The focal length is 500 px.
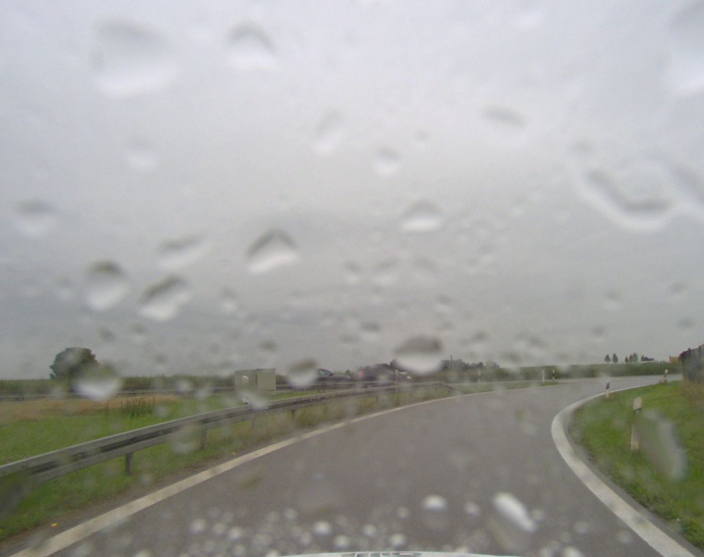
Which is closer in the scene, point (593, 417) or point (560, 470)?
point (560, 470)

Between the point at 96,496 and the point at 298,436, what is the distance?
4955mm

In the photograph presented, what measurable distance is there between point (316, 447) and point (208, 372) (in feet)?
117

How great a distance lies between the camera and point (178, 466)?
705 centimetres

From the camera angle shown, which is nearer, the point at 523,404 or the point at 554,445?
the point at 554,445

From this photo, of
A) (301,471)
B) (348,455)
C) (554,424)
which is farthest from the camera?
(554,424)

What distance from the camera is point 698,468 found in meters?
6.85

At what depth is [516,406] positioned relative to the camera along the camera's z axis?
17184mm

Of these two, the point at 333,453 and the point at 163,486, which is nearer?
the point at 163,486

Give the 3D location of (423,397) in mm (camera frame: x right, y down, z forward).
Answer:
(3128, 5143, 21399)

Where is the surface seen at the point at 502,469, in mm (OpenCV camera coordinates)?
(2201, 2744, 6908)

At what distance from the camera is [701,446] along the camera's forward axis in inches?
336

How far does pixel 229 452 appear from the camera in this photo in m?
8.20

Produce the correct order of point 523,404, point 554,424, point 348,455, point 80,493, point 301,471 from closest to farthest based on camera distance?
point 80,493 → point 301,471 → point 348,455 → point 554,424 → point 523,404

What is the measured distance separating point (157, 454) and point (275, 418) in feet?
13.9

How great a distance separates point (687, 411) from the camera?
1193cm

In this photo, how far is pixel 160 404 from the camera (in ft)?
57.8

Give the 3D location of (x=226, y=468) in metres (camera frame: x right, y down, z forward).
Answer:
(-1.81, 2.68, 6.92)

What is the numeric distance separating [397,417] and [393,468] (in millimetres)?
6815

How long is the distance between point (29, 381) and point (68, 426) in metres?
32.9

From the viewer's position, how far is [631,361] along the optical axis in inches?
2122

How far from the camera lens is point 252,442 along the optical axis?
9.26 m

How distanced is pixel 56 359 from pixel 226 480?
80.6m
